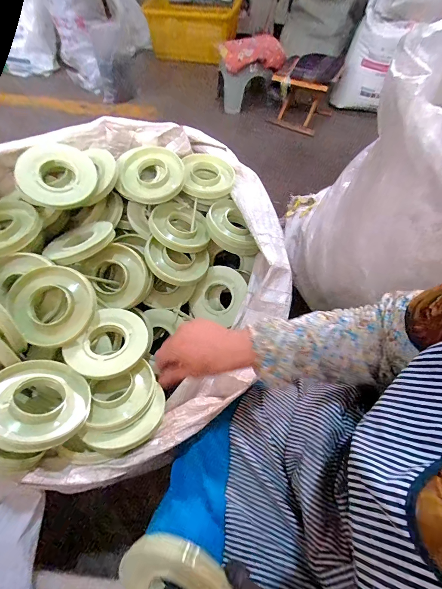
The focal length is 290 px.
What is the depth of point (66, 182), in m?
0.528
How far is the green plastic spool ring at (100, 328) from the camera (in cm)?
48.5
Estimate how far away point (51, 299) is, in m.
0.459
